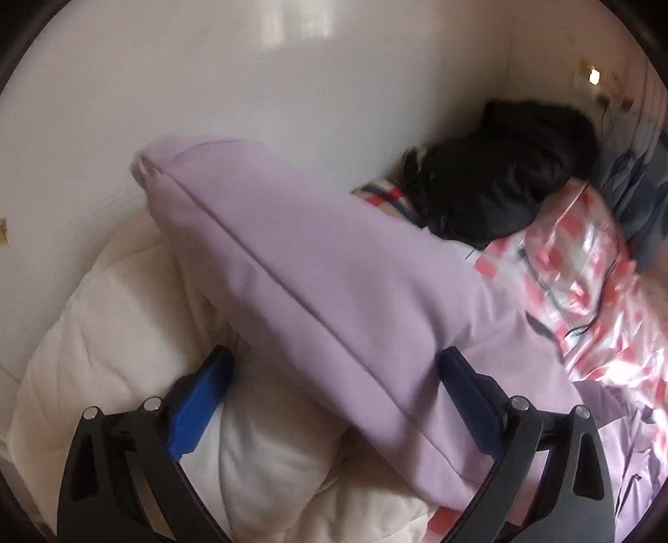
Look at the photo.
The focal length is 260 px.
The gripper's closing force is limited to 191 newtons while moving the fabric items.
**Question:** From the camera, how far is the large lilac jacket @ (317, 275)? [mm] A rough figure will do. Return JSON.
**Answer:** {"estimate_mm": 93}

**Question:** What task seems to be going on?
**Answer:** Handling or sorting fabric items

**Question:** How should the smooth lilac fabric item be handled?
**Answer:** Grip it gently and lift it slowly so the fabric doesn't snag or stretch.

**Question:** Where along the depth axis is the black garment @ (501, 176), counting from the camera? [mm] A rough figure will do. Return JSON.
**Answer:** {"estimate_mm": 357}

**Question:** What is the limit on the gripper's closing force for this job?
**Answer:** The closing force is limited to 191 newtons.

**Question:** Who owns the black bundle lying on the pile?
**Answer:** The photo can't tell who owns the black bundle.

